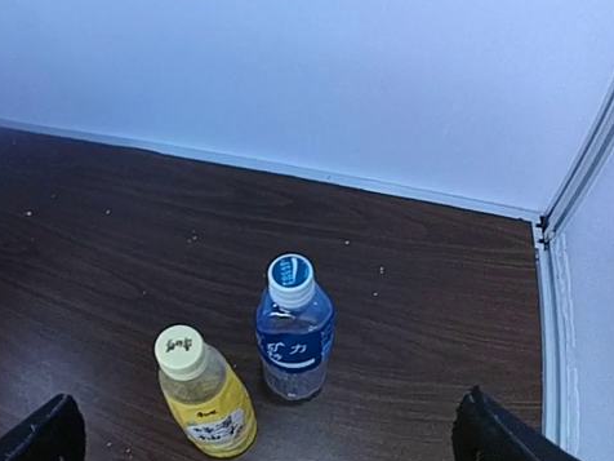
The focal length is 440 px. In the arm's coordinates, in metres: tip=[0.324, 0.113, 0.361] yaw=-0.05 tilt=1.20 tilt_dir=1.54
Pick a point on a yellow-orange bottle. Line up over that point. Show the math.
Yellow-orange bottle: pixel (208, 406)
Going straight down, the gripper lands: below the image
Error right in the image ≈ -0.050 m
Error up in the image ≈ 0.065 m
Image right, in the arm's axes = (cos(yaw), sin(yaw)) = (cos(-0.05), sin(-0.05)) = (0.999, -0.050)
Image up, in the arm's axes = (-sin(yaw), cos(yaw)) = (0.050, 0.999)
Move = error right · image right + error up · image up = -0.050 · (0.999, -0.050) + 0.065 · (0.050, 0.999) = (-0.047, 0.067) m
Target = tip + move = (0.324, 0.113) + (-0.047, 0.067) = (0.277, 0.180) m
Length of the move = √((-0.047)² + 0.067²) = 0.082 m
Already lined up (within 0.02 m)? 0.082 ≥ 0.02, so no
